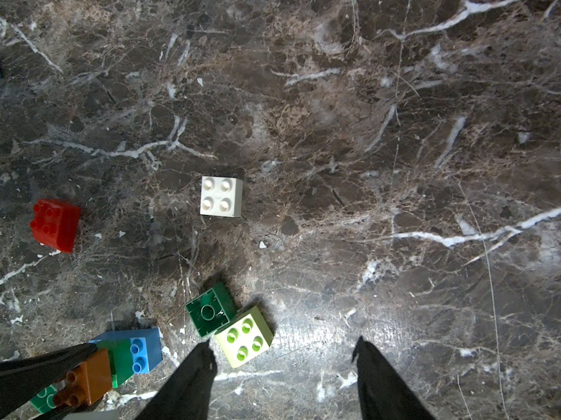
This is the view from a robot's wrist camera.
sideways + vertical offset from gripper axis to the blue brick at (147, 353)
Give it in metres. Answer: 0.128 metres left, 0.127 metres down
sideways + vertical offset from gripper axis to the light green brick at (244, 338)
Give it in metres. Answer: 0.033 metres left, 0.098 metres down
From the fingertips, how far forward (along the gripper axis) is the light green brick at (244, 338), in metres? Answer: about 0.082 metres
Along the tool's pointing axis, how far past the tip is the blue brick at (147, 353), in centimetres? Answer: about 8.8 centimetres
